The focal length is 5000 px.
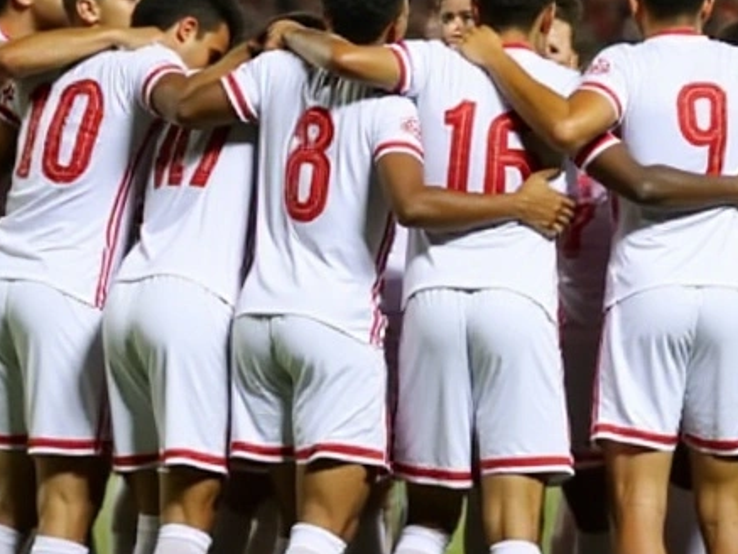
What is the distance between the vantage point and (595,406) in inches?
514

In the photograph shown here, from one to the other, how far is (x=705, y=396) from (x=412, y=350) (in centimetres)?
77

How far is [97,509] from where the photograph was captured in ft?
46.1

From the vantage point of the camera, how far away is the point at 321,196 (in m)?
13.0

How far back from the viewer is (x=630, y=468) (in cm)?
1291

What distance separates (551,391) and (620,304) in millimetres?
336

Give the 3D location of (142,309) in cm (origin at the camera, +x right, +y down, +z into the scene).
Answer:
(-60, 9, 1318)

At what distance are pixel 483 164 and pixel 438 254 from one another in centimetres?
26

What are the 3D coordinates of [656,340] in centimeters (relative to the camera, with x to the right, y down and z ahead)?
(74, 16, 1285)

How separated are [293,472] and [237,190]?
784mm

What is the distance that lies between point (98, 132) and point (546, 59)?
1.25 metres

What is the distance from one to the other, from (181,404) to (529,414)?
0.97 m

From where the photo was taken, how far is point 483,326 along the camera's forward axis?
501 inches

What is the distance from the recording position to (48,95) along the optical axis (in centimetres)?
1391

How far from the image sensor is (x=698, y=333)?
12872mm

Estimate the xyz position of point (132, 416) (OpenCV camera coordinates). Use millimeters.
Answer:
(-638, 376, 13519)

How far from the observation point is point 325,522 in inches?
509

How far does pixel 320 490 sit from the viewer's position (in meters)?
12.9
